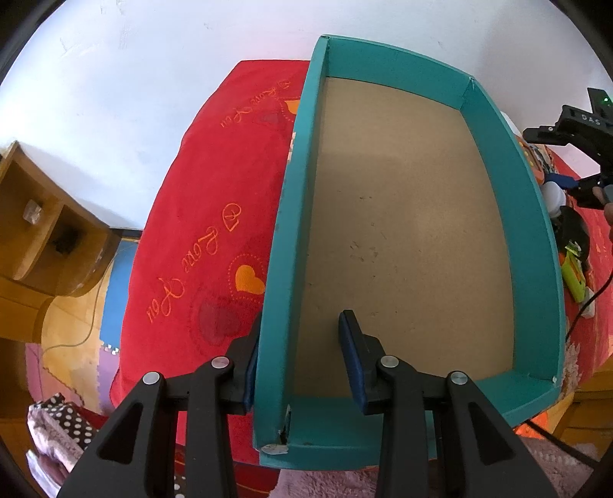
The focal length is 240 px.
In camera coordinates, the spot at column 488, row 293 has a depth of 13.5 centimeters.
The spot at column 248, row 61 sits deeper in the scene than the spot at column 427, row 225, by 7.9 centimeters.
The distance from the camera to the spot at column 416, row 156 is 17.2 centimeters.
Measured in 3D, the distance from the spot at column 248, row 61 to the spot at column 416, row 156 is 25.5 centimeters.
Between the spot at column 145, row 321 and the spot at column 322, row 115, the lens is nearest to the spot at column 145, row 321.
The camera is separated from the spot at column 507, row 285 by 13.7 centimeters.
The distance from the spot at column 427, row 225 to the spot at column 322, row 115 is 13.0 centimeters.
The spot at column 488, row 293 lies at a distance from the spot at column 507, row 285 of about 2.6 centimeters.
